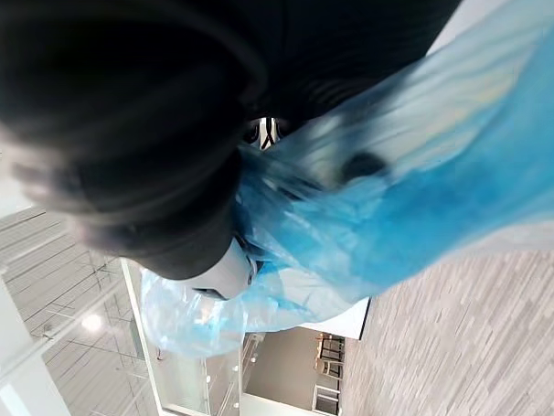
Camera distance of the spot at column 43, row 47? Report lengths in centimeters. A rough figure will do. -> Approximately 4 centimeters.
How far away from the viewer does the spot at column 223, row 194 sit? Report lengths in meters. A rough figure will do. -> That's 0.06 meters.
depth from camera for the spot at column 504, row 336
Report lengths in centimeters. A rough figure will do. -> About 120 centimeters from the camera.
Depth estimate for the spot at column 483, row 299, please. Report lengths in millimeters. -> 1413 millimeters.
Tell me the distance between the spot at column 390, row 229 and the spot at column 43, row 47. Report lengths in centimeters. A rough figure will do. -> They're about 8 centimeters apart.
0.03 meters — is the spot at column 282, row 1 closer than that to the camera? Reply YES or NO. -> NO
